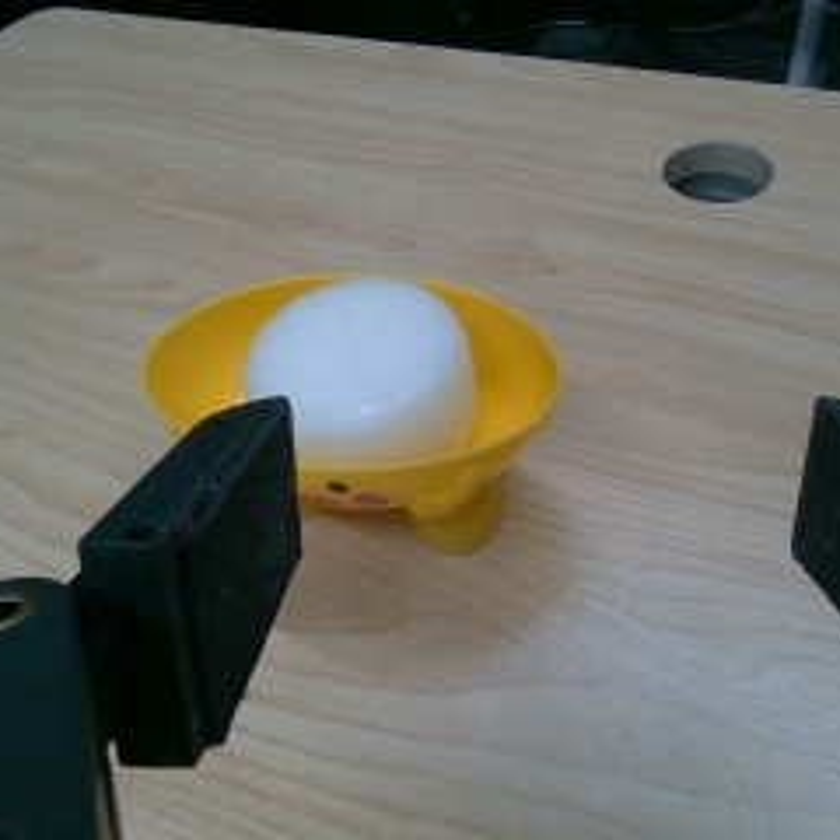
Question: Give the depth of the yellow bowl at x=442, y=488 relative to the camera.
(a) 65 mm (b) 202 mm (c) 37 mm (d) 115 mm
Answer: b

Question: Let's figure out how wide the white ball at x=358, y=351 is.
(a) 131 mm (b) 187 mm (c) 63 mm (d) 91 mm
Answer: c

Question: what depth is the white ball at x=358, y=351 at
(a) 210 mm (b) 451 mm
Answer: a

